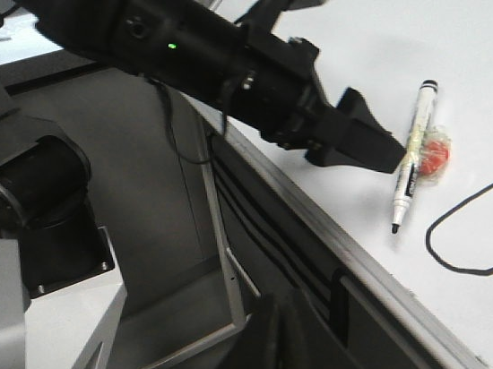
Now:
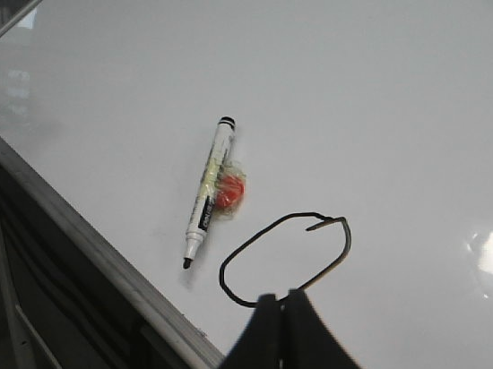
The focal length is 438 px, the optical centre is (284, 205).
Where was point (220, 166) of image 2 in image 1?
[424, 132]
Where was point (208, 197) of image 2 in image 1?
[413, 165]
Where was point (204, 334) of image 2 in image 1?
[414, 294]
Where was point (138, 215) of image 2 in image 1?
[342, 180]
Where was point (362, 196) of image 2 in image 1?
out of view
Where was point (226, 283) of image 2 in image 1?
[433, 248]
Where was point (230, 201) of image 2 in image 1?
[435, 168]
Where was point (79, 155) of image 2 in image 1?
hidden
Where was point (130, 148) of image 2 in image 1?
hidden
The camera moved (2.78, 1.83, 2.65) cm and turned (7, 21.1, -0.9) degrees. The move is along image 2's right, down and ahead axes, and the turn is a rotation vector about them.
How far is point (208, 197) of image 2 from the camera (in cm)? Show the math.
In image 1: (413, 165)
Lens distortion: small
With the camera's turn undone = (413, 165) rotated by (-7, -21.1, 0.9) degrees = (248, 220)
Parallax in x = 248 − 208 = 40 px
Pixels from centre = 248 − 284 = -36 px
Depth = (focal length × move right − pixels from centre × move ahead) / parallax = (438 × 2.78 − (-36) × 2.65) / 40 = (1217.64 − (-95.4)) / 40 = 1313.04 / 40 = 32.8 cm
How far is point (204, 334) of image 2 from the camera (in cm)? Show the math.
In image 1: (414, 294)
Lens distortion: small
With the camera's turn undone = (414, 294) rotated by (-7, -21.1, 0.9) degrees = (248, 348)
Parallax in x = 248 − 204 = 44 px
Pixels from centre = 248 − 284 = -36 px
Depth = (focal length × move right − pixels from centre × move ahead) / parallax = (438 × 2.78 − (-36) × 2.65) / 44 = (1217.64 − (-95.4)) / 44 = 1313.04 / 44 = 29.8 cm
